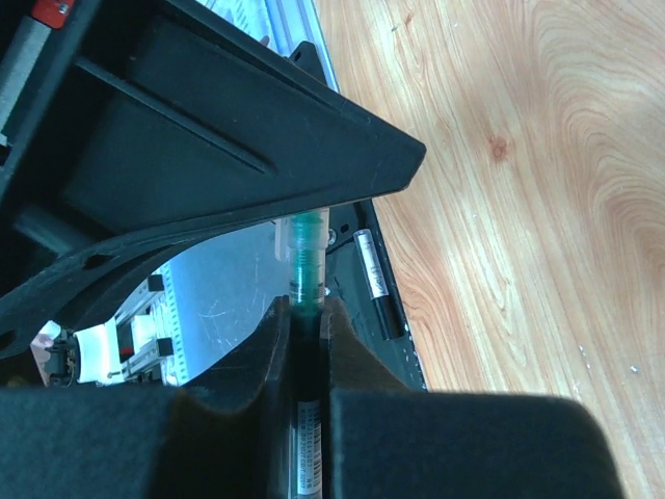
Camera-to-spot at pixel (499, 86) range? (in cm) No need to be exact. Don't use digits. twenty-eight centimetres
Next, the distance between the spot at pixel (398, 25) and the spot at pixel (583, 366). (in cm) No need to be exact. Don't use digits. twenty-seven centimetres
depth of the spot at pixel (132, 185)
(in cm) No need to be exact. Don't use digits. eleven centimetres
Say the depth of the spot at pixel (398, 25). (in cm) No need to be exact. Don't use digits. thirty-four centimetres
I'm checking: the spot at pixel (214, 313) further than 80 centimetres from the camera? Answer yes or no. no
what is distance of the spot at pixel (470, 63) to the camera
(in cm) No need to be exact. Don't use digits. thirty centimetres
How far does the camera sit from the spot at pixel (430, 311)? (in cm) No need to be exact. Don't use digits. thirty-three centimetres
